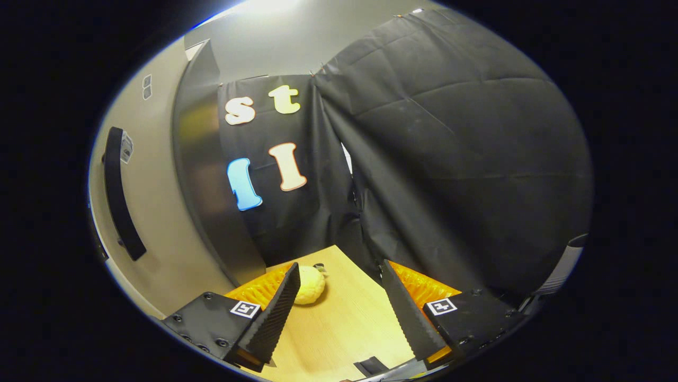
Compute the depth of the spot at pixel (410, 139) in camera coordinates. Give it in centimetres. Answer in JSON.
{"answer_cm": 59.4}
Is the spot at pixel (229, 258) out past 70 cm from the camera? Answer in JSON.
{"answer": false}
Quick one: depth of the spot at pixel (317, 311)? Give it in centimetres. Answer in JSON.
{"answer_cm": 41.5}
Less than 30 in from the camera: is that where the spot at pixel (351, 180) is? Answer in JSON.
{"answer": false}
